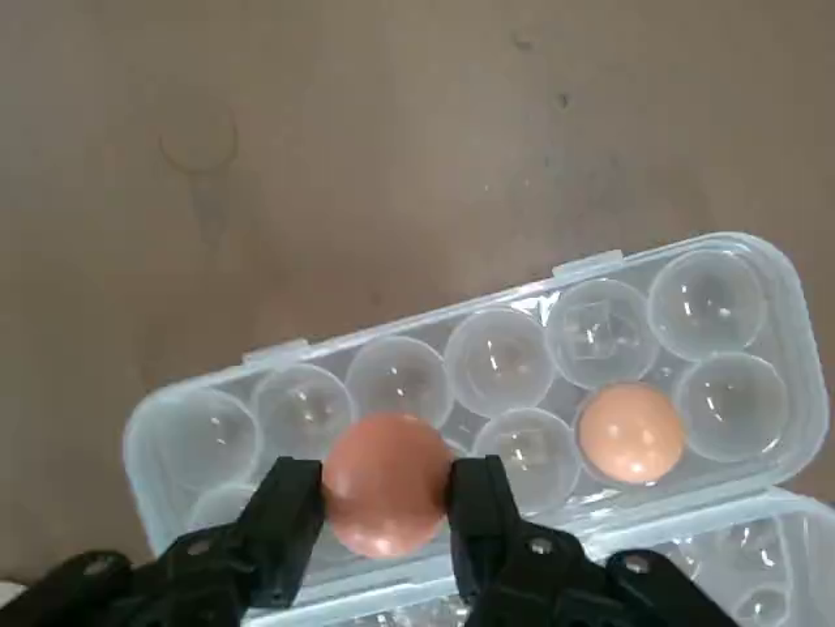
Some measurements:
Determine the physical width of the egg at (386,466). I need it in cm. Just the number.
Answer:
3.1
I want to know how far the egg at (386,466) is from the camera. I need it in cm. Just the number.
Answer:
12.4
